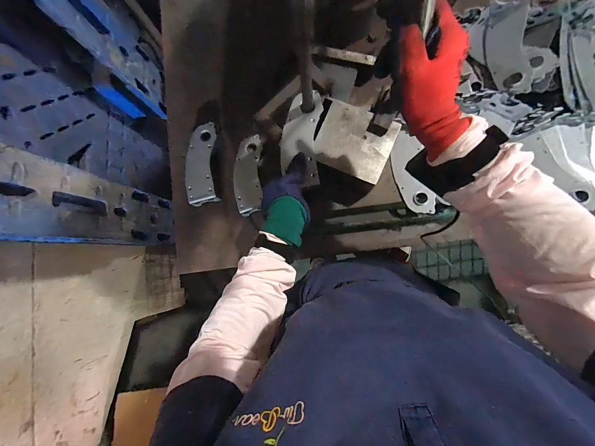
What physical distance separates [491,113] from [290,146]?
386 mm

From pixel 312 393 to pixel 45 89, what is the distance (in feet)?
2.66

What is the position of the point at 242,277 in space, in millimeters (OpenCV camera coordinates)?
(-78, 77, 371)

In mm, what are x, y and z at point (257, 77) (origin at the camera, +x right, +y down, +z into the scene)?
(-98, -353, 635)

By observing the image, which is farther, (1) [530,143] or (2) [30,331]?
(2) [30,331]

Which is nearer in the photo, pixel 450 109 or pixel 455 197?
pixel 450 109

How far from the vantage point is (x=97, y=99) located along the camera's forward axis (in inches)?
28.21

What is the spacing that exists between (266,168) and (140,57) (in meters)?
0.52

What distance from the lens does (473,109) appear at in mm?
491

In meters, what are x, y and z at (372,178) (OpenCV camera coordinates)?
(0.126, -0.075, 0.442)

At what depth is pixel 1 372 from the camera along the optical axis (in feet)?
1.68

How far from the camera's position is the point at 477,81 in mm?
543

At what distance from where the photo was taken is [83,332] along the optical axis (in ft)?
2.27

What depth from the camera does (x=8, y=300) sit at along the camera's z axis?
545 mm

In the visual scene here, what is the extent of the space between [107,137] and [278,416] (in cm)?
88.0

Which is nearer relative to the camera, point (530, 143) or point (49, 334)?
point (530, 143)

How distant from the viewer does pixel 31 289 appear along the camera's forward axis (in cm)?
58.9

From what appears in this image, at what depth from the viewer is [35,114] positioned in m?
0.56

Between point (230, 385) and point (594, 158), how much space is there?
777 millimetres

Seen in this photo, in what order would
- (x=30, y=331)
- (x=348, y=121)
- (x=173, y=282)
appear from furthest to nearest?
(x=173, y=282)
(x=30, y=331)
(x=348, y=121)

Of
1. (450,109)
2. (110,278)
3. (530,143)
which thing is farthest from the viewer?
(110,278)

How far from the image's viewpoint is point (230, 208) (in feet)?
1.95

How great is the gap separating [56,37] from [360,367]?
889mm
